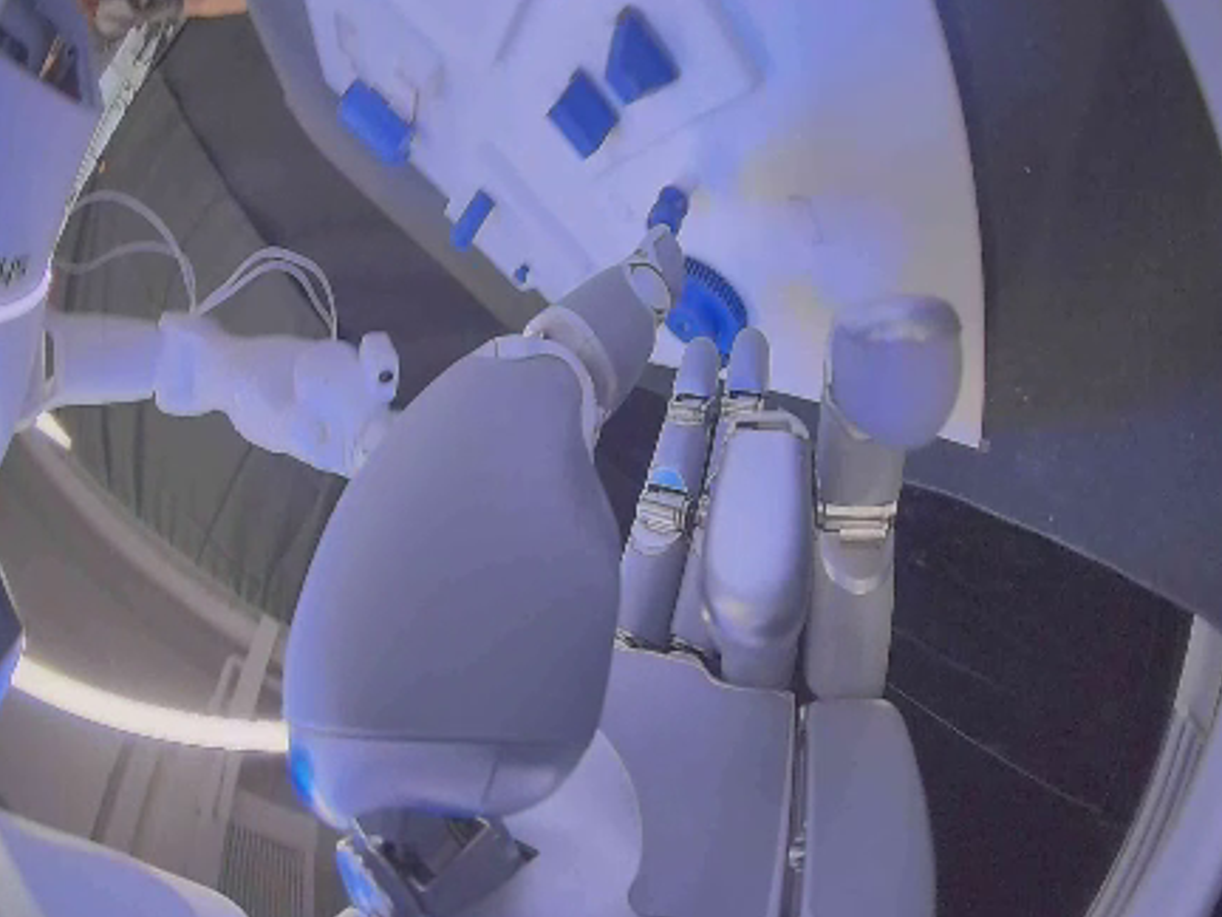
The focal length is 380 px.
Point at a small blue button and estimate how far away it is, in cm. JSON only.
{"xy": [584, 111], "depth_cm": 12.6}
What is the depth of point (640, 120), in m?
0.129
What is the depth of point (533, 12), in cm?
11.4
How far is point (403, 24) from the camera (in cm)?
15.2
